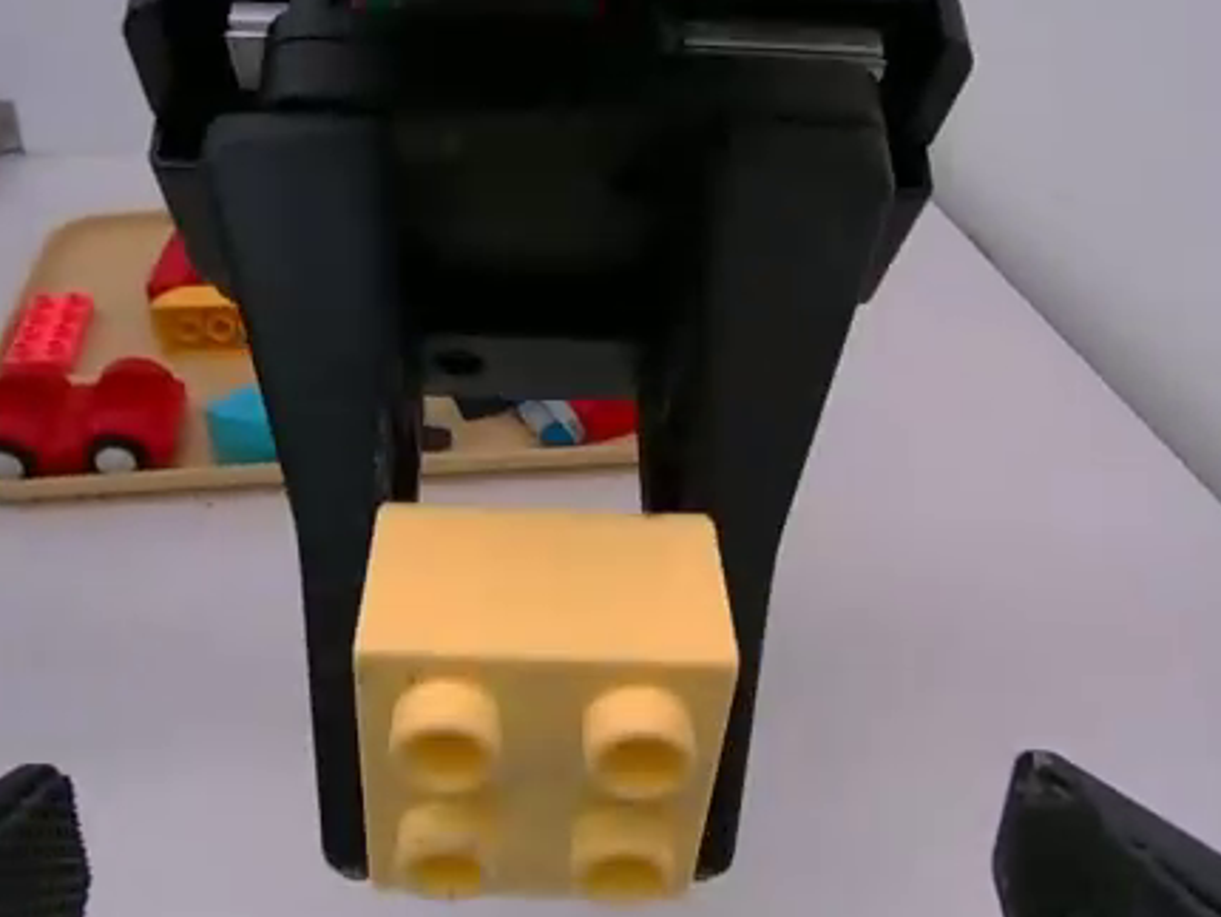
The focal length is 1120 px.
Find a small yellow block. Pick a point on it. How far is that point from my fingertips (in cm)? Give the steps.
Where the fingertips would meet: at (536, 821), depth ≈ 9.5 cm
Small yellow block: at (546, 603), depth ≈ 9.7 cm
Ahead = object depth − fingertip depth = 9.7 − 9.5 = 0.2 cm
Right of the fingertips ≈ 0.1 cm
Down from the fingertips ≈ -1.8 cm
Distance = √(ahead² + right² + down²) = √(0.2² + 0.1² + (-1.8)²) = 1.8 cm
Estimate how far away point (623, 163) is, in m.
0.13
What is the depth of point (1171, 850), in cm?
7.3
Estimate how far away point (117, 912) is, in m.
0.34
